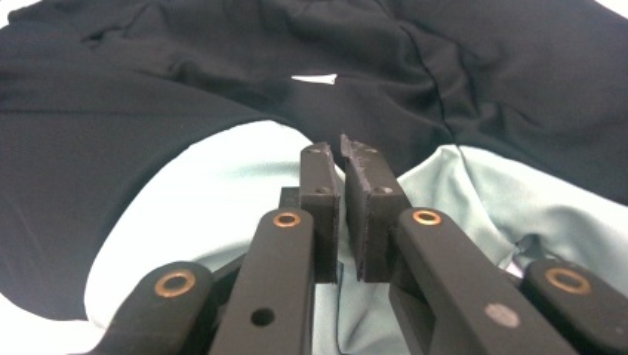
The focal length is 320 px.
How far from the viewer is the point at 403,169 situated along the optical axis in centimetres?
12.0

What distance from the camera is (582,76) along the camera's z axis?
13.4cm

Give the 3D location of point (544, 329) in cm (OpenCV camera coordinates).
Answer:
(3.3, 2.2, 4.5)

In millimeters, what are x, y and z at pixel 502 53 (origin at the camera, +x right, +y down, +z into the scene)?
(88, -57, 148)

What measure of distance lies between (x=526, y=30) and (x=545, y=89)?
3.3 cm

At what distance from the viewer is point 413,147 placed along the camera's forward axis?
0.122 meters

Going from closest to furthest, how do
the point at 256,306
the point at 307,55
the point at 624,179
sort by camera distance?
the point at 256,306 → the point at 624,179 → the point at 307,55

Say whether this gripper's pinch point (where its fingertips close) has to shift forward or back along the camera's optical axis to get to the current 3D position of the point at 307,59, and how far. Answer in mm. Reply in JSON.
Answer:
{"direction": "forward", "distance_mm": 68}

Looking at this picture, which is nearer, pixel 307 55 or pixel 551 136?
pixel 551 136

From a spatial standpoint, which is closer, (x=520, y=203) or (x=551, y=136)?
(x=520, y=203)

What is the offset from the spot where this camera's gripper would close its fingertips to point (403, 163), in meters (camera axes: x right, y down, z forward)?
(0.025, -0.012, 0.008)

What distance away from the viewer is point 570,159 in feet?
0.402

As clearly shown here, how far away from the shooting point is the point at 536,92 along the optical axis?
13.7 centimetres

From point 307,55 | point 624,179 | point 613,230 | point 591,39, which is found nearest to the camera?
point 613,230

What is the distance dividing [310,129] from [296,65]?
61mm

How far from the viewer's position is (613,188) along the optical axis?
115 mm

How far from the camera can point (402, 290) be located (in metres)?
0.076

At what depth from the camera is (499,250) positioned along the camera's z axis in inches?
3.72

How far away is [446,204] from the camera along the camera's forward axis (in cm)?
10.3

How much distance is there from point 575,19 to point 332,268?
15.7 cm

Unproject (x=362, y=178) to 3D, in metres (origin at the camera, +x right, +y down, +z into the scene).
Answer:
(0.013, 0.000, 0.088)

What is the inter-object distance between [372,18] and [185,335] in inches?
6.80

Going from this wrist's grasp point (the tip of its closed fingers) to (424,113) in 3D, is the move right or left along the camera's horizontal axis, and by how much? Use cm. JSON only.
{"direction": "right", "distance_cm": 3.9}

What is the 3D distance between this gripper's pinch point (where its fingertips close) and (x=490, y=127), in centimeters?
7.4

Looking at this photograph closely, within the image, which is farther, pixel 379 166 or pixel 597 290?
pixel 379 166

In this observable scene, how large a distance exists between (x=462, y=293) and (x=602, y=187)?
105mm

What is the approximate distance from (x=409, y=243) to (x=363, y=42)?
0.431 feet
